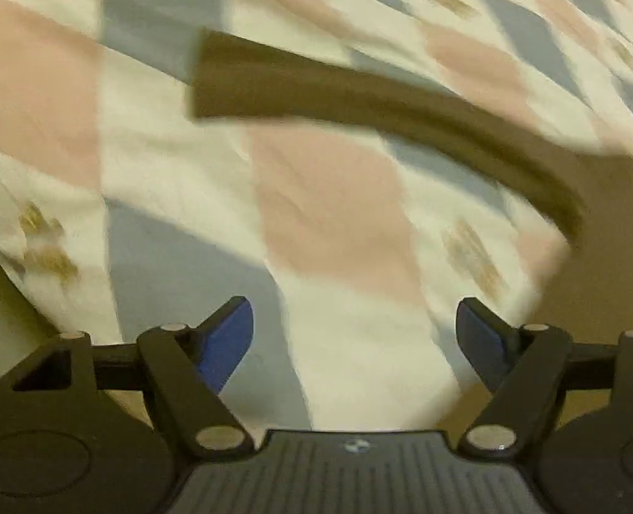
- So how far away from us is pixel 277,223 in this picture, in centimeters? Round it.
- Maybe 36 cm.
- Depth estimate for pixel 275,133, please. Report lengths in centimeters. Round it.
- Maybe 37 cm.
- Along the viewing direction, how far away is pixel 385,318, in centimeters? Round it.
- Its depth is about 36 cm.
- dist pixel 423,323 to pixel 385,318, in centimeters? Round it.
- Best guess: 3 cm.
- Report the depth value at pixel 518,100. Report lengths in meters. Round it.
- The depth is 0.48 m.
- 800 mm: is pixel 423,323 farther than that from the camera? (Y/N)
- N
